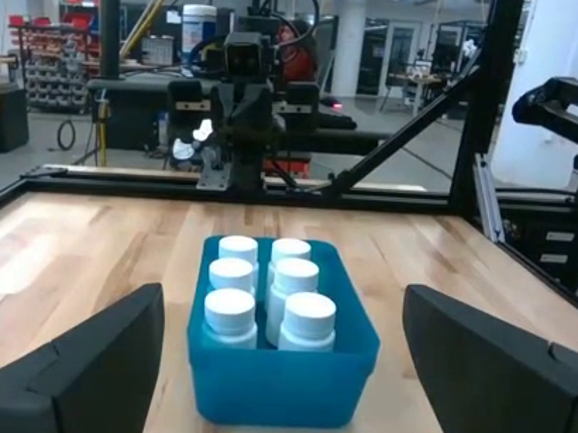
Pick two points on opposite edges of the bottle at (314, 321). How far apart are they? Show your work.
Real span ≈ 3.5 cm
Opposite edges: (284, 320), (333, 323)
Span in the image = √((333 − 284)² + (323 − 320)²) = 49 px
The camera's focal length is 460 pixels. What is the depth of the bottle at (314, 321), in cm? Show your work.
Distance from the camera = focal length × real span / span in the image = 460 × 3.5 / 49 = 32.9 cm
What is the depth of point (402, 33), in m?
4.133
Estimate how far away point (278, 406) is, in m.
0.313
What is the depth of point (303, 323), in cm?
31.7
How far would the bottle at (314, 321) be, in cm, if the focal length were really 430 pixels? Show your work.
Distance from the camera = focal length × real span / span in the image = 430 × 3.5 / 49 = 30.7 cm
